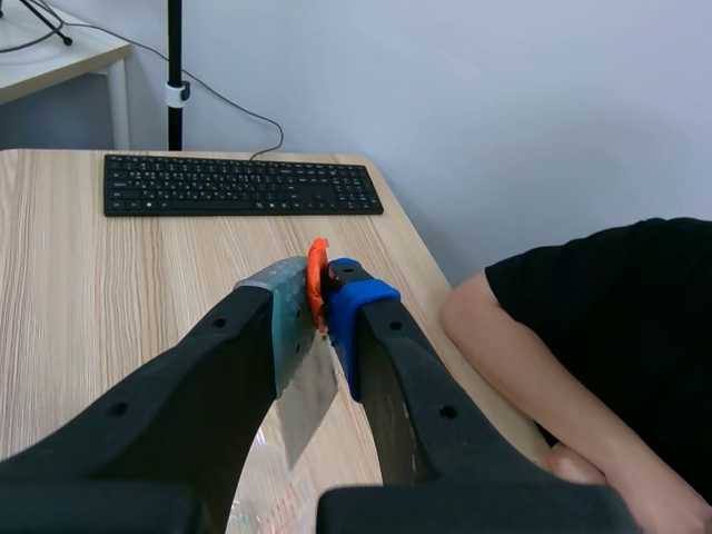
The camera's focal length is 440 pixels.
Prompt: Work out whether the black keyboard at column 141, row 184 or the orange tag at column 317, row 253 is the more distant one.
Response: black keyboard

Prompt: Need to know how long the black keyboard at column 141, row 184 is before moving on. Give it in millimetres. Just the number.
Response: 409

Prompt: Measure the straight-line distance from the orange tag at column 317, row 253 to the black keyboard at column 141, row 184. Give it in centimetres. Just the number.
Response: 57.2

